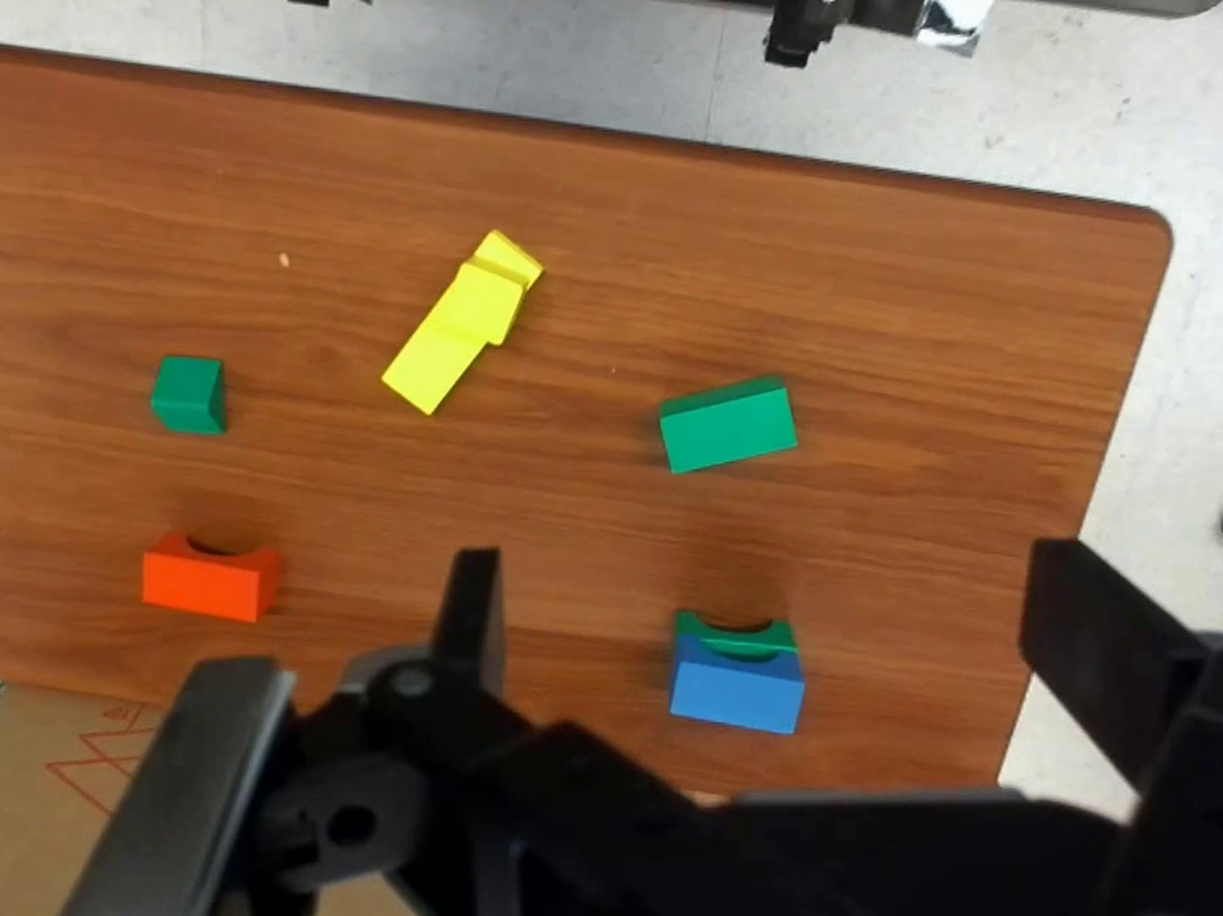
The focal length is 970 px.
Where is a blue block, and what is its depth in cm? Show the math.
Pixel: (736, 692)
Opposite edges: (672, 673), (802, 695)
Apparent size = √((802 - 672)² + (695 - 673)²) = 132 px
Real size ≈ 6.2 cm
Depth = focal length · real size / apparent size = 970 · 6.2 / 132 = 45.6 cm
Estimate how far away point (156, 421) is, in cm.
49.8
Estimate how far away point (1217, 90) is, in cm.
105.1
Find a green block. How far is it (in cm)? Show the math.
Pixel: (724, 423)
Opposite edges: (664, 438), (789, 410)
Apparent size = √((789 - 664)² + (438 - 410)²) = 128 px
Real size ≈ 5.7 cm
Depth = focal length · real size / apparent size = 970 · 5.7 / 128 = 43.2 cm
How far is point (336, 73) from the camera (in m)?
1.113
